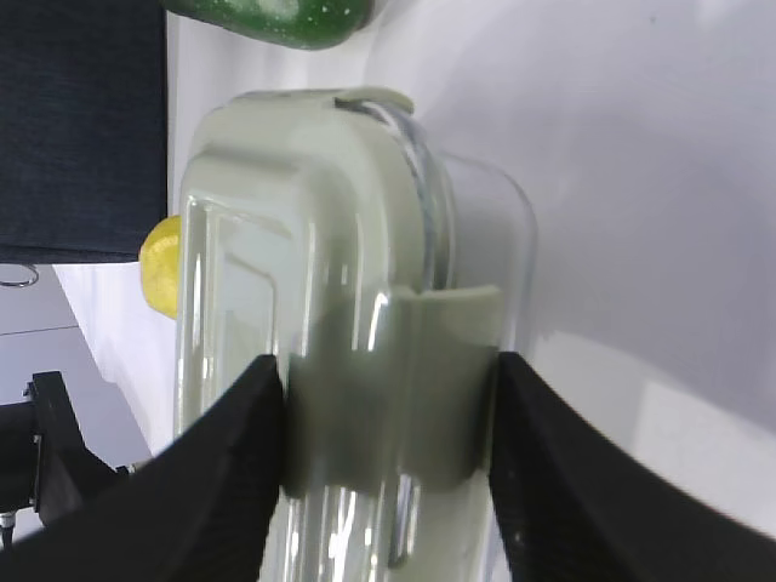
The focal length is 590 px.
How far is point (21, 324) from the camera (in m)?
1.454
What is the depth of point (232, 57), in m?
0.285
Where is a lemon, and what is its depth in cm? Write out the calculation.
Pixel: (160, 251)
Edge pixels: (157, 310), (161, 223)
Size in pixels = sqrt((161 - 157)^2 + (310 - 223)^2) = 87 px
Physical size: about 3.6 cm
Depth = focal length * physical size / size in pixels = 590 * 3.6 / 87 = 24.4 cm
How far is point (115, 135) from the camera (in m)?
0.336
